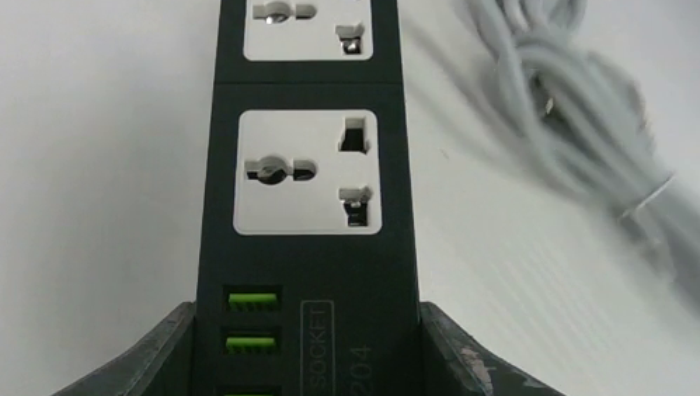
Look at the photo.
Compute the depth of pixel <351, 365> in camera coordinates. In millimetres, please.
Looks like 124 millimetres.
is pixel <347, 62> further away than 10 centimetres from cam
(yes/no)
yes
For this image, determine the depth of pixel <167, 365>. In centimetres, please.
Approximately 10.4 centimetres.
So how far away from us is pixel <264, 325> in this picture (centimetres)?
It's about 12.6 centimetres away.
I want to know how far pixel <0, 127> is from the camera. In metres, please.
Pixel <0, 127> sits about 0.219 metres away.
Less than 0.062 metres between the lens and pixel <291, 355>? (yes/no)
no
